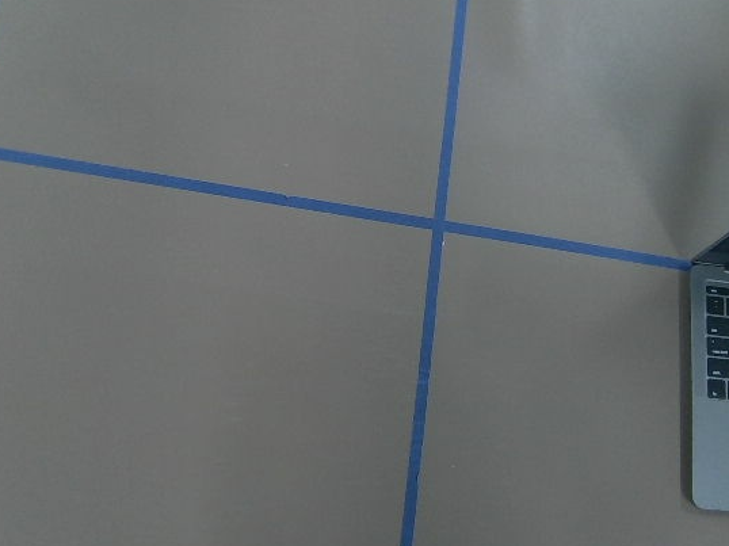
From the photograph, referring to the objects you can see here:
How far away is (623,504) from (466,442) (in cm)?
14.5

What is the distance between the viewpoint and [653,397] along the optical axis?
552mm

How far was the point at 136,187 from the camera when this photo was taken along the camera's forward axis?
1.695 feet

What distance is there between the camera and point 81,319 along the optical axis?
0.49 meters

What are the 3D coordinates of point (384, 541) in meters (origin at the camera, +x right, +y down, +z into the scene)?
(0.016, 0.213, 0.496)

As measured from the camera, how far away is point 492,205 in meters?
0.56

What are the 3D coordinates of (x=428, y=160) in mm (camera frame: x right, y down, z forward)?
(57, -100, 560)

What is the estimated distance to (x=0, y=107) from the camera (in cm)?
51.1

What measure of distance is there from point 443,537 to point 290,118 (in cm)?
37.2

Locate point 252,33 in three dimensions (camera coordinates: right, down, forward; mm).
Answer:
(-99, -211, 557)

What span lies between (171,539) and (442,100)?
16.99 inches

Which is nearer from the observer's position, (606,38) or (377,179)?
(377,179)

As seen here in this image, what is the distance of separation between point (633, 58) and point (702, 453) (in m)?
0.37

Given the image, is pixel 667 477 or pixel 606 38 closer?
pixel 667 477

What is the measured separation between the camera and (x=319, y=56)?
0.56 meters

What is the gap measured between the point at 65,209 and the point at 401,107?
0.976 feet

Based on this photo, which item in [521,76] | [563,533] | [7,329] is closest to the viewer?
[7,329]

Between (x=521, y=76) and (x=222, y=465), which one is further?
(x=521, y=76)

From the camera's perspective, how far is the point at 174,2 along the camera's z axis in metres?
0.55

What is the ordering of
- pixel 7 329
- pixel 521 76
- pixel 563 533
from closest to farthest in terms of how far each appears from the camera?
pixel 7 329 < pixel 563 533 < pixel 521 76

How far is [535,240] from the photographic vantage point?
0.56 m

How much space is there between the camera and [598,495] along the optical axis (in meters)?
0.53

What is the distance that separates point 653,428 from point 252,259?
374 millimetres
